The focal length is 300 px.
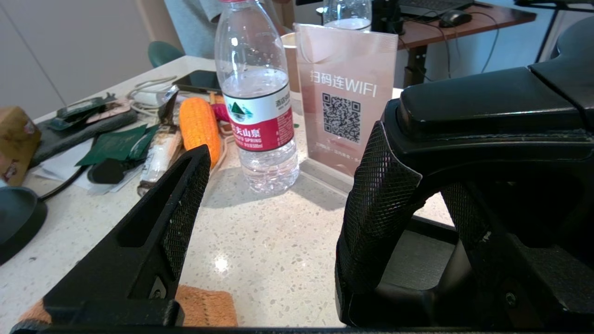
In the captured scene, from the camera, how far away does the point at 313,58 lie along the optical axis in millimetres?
276

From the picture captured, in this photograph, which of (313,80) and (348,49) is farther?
(313,80)

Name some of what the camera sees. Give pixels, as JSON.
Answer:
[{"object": "kettle handle", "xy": [487, 102]}]

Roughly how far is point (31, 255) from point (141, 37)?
1.767 meters

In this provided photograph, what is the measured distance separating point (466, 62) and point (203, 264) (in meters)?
1.640

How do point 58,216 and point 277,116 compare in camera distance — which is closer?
point 277,116

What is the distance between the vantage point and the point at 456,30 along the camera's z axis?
0.900m

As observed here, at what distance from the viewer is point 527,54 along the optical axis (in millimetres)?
1315

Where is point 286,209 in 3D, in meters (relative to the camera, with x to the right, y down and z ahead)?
(-0.011, 0.040, 0.313)

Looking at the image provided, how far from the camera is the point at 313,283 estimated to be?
0.809 feet

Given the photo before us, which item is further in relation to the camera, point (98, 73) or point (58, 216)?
point (98, 73)

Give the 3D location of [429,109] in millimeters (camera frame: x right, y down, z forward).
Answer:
(41, -19, 92)

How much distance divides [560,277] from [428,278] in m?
0.180

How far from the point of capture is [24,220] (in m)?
0.317

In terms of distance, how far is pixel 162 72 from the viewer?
0.702 metres

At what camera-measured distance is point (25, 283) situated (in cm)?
27.3

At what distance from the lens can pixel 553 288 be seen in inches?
2.58

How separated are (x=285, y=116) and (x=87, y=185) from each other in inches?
11.12
